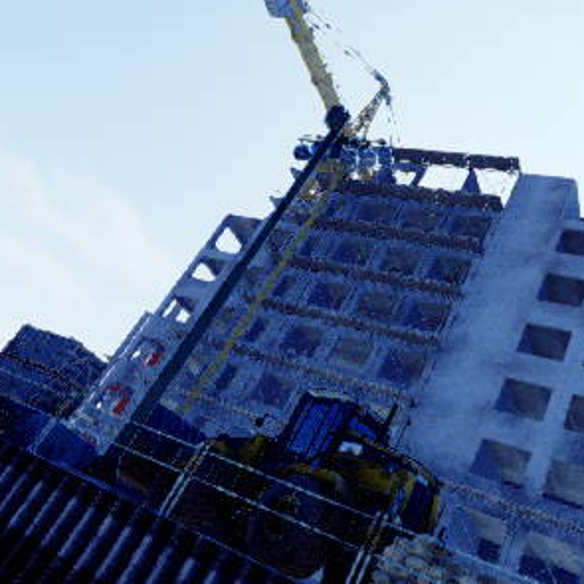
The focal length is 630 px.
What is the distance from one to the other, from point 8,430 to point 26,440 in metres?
0.66

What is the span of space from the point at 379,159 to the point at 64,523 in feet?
39.1

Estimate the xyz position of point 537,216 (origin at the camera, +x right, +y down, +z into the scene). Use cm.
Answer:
(1740, -532, 4219)

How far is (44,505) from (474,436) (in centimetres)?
2684

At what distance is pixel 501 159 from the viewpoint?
4503cm

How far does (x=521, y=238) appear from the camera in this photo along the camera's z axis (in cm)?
4162

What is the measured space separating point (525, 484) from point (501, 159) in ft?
79.4

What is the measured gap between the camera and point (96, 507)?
484 inches

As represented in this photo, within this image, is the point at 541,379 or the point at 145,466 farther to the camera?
the point at 541,379

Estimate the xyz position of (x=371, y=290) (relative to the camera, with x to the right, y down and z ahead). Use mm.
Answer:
(5886, -164, 44589)

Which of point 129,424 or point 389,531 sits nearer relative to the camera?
point 389,531

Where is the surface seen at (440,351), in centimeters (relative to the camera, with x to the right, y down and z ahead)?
(958, 375, 3909)

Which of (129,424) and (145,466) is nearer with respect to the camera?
(129,424)

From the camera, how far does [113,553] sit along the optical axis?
1151 centimetres

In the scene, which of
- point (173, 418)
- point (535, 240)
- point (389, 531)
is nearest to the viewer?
point (389, 531)

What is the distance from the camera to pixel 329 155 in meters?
19.2

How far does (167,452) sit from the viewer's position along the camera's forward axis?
18.6 meters

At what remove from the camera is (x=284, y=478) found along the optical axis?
14157mm

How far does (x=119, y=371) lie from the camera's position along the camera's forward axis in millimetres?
50202

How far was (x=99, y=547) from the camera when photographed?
464 inches

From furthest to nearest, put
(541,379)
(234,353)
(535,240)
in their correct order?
1. (234,353)
2. (535,240)
3. (541,379)

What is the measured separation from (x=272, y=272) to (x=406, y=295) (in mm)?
10381

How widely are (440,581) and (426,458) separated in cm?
2647
